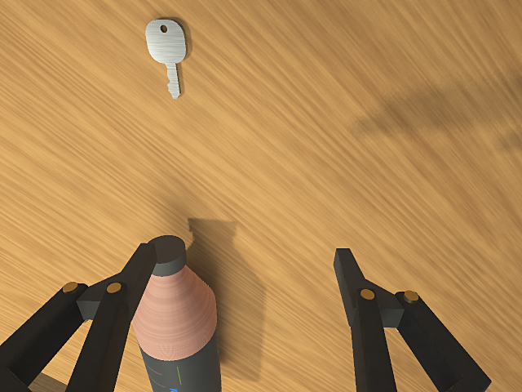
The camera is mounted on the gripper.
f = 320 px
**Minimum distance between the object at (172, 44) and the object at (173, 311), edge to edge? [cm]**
10.2

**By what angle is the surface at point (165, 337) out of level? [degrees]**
28

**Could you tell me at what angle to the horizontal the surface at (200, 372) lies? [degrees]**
47

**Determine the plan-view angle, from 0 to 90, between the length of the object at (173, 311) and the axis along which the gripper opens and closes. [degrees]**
89

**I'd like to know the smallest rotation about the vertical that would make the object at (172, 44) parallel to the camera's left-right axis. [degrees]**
90

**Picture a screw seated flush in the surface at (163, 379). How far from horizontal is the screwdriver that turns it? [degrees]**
84

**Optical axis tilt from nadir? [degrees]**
34

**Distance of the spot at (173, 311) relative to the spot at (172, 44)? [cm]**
18.2

